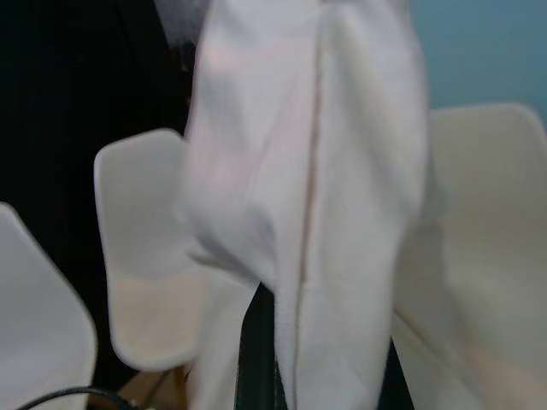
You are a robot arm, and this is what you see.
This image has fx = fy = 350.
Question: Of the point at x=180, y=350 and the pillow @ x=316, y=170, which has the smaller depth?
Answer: The pillow @ x=316, y=170.

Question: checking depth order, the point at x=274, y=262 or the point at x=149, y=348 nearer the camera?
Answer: The point at x=274, y=262.

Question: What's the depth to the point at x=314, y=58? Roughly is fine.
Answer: Roughly 9 centimeters.

